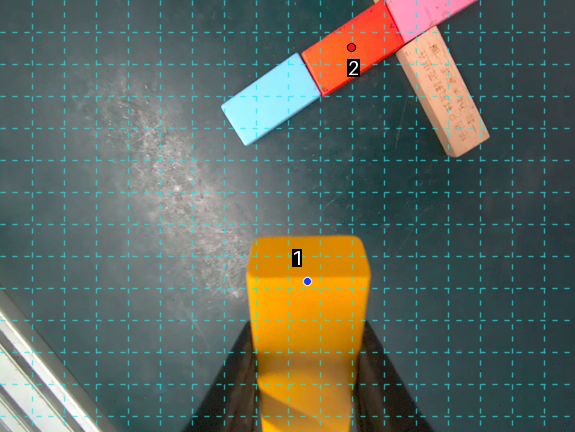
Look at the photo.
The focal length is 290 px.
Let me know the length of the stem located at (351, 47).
2.3 inches
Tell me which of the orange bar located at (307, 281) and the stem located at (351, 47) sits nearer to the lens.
The orange bar
